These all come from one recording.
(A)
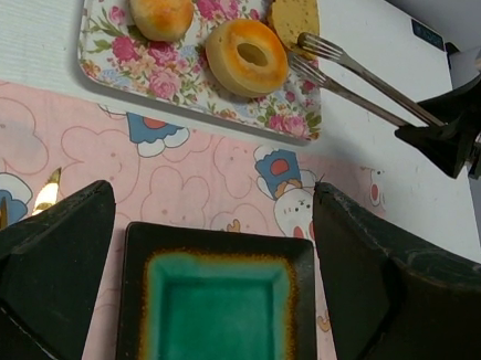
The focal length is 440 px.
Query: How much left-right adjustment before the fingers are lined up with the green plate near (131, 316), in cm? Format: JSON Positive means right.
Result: {"right_cm": -6.8}
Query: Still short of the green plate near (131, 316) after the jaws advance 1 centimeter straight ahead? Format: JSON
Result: {"value": true}
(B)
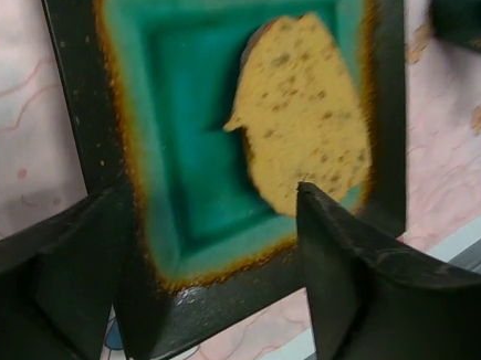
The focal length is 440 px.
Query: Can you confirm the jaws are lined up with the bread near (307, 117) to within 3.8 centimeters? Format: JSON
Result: {"value": false}
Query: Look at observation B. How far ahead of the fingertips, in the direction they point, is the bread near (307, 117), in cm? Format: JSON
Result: {"value_cm": 7.3}
